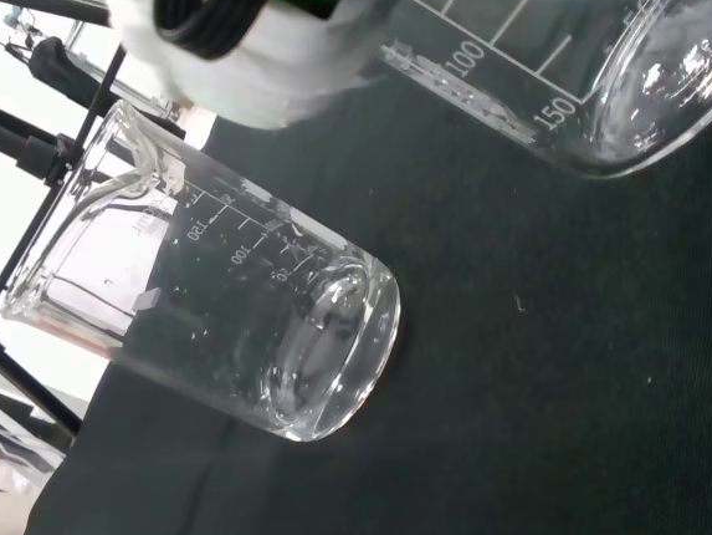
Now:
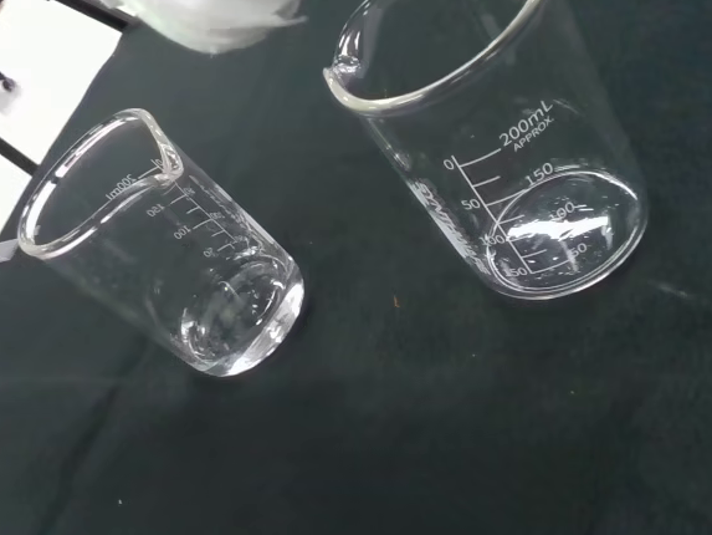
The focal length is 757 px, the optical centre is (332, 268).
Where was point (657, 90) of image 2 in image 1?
out of view
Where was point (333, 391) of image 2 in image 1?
[439, 457]
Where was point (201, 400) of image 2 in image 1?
[290, 478]
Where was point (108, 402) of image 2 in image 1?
[203, 485]
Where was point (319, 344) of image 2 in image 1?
[421, 384]
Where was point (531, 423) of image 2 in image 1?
out of view
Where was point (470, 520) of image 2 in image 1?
out of view
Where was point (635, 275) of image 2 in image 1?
out of view
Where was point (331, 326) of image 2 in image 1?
[434, 356]
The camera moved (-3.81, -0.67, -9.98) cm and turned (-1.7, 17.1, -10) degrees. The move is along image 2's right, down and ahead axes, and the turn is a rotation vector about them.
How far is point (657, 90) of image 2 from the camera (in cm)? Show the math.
Same point in image 1: out of view, so can't triangulate
Depth ≈ 28.8 cm
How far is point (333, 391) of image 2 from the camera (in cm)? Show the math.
Same point in image 1: (439, 457)
Lens distortion: small
With the camera's turn undone = (439, 457) rotated by (1.7, -17.1, 10) degrees = (180, 431)
Shift in x = 180 - 333 = -153 px
Pixels from centre = 180 - 332 = -152 px
Depth = (focal length · move right - pixels from centre · move ahead) / shift = (757 · (-3.81) - (-152) · (-9.98)) / (-153) = (-2884.17 - 1516.96) / (-153) = -4401.13 / (-153) = 28.8 cm
